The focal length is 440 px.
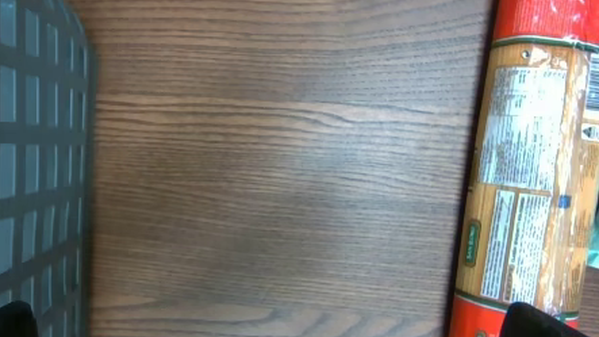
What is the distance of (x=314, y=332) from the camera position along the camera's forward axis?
351 millimetres

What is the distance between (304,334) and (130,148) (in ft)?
0.674

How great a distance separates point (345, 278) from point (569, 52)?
22.1 cm

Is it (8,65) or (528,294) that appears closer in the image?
(8,65)

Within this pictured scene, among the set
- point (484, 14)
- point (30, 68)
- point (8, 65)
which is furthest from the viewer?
point (484, 14)

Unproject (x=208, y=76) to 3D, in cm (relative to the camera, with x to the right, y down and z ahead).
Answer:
(-7.2, -7.3, 34.3)

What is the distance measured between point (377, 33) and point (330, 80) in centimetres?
5.0

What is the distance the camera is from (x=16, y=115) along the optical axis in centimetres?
22.7

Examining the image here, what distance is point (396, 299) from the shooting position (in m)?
0.350

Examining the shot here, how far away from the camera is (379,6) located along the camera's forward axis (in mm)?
341

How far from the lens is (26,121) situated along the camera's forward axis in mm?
237

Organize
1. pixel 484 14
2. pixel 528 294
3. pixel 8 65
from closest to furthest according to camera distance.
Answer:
pixel 8 65 < pixel 528 294 < pixel 484 14

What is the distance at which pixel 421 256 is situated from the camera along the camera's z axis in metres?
0.348

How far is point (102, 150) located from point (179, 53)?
10.1cm

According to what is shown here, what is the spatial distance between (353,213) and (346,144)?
54mm

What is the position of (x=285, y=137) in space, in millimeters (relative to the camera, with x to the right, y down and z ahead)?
(-11, -24, 345)

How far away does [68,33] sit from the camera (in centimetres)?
28.6

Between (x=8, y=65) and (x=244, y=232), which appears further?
(x=244, y=232)

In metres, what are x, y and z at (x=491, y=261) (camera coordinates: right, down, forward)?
(0.132, 0.065, 0.315)

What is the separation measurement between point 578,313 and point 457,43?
212 mm

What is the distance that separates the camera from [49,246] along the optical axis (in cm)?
27.2

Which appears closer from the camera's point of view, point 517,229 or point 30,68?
point 30,68

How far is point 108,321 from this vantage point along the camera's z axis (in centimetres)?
35.2
